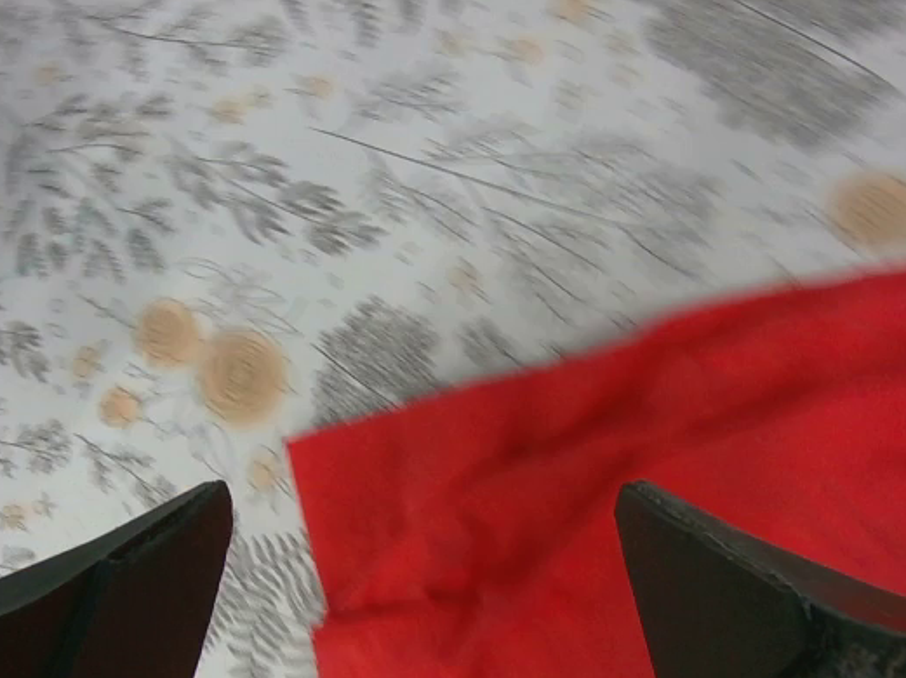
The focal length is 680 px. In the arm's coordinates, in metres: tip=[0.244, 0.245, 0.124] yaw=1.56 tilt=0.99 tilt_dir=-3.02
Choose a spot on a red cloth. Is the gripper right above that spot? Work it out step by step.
Red cloth: pixel (809, 414)
Going straight down, the gripper lands at: (481, 488)
Offset right in the picture ≈ 0.110 m
Offset up in the picture ≈ 0.024 m
Picture right, in the arm's axes = (cos(yaw), sin(yaw)) = (cos(1.56), sin(1.56)) = (0.011, 1.000)
Picture up, in the arm's axes = (-sin(yaw), cos(yaw)) = (-1.000, 0.011)
Move = offset right × picture right + offset up × picture up = 0.110 × (0.011, 1.000) + 0.024 × (-1.000, 0.011) = (-0.023, 0.110) m
New position = tip + move = (0.244, 0.245) + (-0.023, 0.110) = (0.221, 0.355) m
Length of the move = √((-0.023)² + 0.110²) = 0.112 m
Lined up (within 0.02 m)? 0.112 ≥ 0.02, so no
